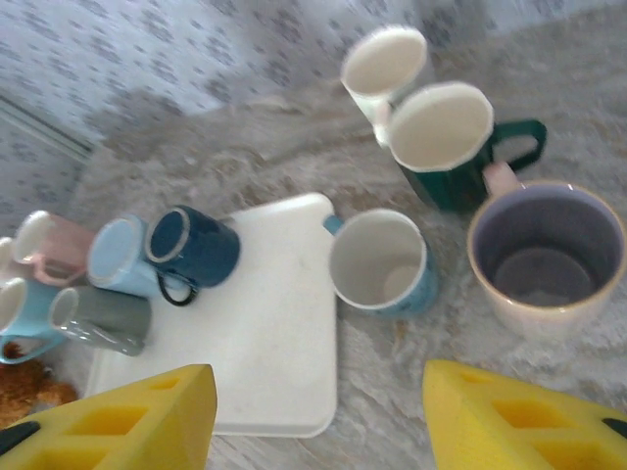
> Is the strip of image to the left of the handle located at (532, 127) narrower than the strip to its right?
A. yes
B. no
B
> Which edge of the handle, left or right as the camera sees it, should a person grab to hold it at the end farthest from the gripper?
A. right
B. left
A
